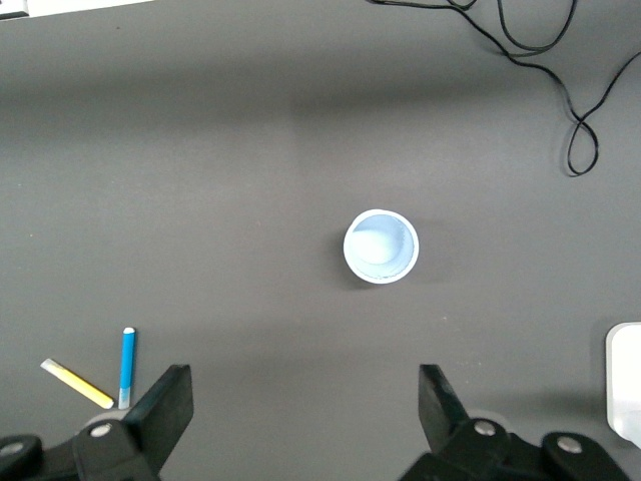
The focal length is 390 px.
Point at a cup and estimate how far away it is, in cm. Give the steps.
Pixel: (382, 241)
Opposite edges: (381, 209), (381, 284)
Size in the image = 284 - 209 = 75 px
True size ~ 10.3 cm
Distance = focal length * true size / size in the image = 390 * 10.3 / 75 = 53.6 cm
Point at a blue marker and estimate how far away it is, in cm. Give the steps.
Pixel: (130, 333)
Opposite edges: (123, 408), (129, 328)
Size in the image = sqrt((129 - 123)**2 + (408 - 328)**2) = 80 px
True size ~ 13.4 cm
Distance = focal length * true size / size in the image = 390 * 13.4 / 80 = 65.3 cm
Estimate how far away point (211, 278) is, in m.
0.600
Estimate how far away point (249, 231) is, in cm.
58.9
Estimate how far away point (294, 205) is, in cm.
58.1
